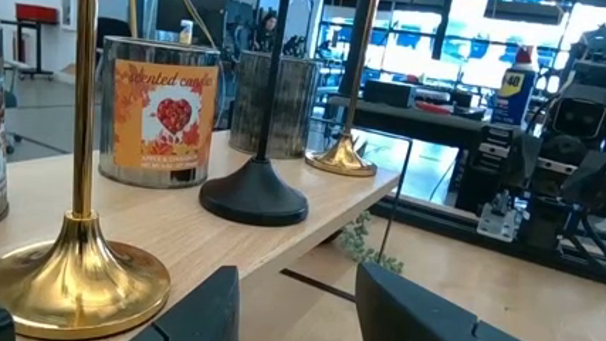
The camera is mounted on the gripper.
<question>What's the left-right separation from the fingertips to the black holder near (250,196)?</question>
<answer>left: 1.2cm</answer>
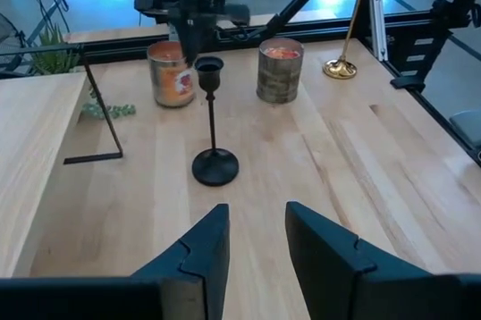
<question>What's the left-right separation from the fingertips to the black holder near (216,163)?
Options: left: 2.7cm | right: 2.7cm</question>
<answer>left: 2.7cm</answer>
